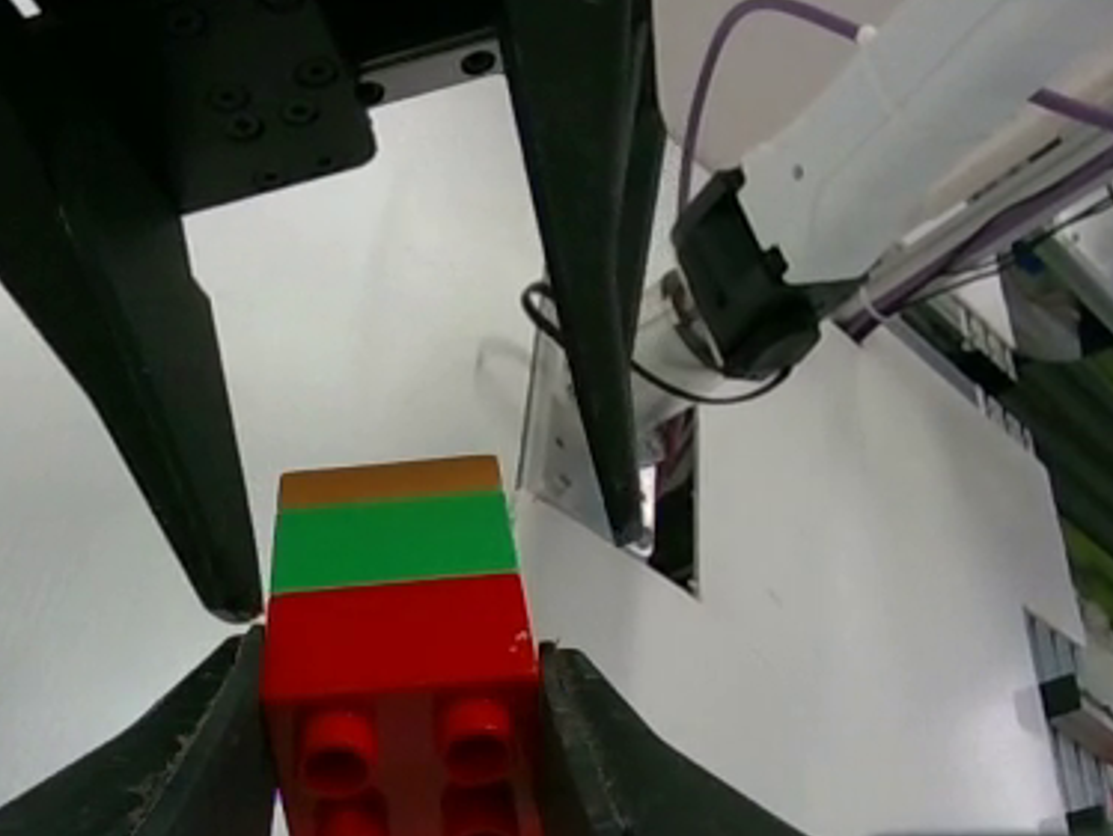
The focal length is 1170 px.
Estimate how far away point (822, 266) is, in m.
0.523
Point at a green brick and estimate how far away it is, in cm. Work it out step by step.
Position in the image: (412, 539)
Endpoints: (274, 553), (511, 529)
Span in the image = √((511 − 274)² + (553 − 529)²) = 238 px
Physical span ≈ 3.1 cm
Depth = focal length × physical span ÷ span in the image = 1170 × 3.1 ÷ 238 = 15.2 cm
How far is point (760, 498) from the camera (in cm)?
73.4
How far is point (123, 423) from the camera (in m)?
0.166
